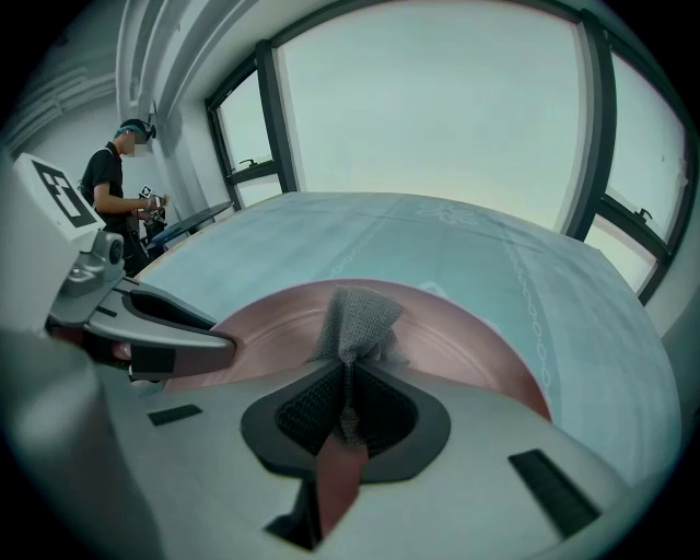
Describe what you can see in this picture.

A gripper holds a grey textured cloth over a pink plate on a table with a pale blue covering, with large windows behind and a person in dark clothes standing at the left.

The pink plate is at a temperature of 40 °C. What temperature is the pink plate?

The pink plate is at 40 °C.

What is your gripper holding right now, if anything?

My gripper is holding a grey textured cloth.

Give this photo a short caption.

Gripper holding grey cloth over pink plate

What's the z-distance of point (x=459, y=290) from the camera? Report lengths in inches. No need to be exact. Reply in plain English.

Depth: 7 in.

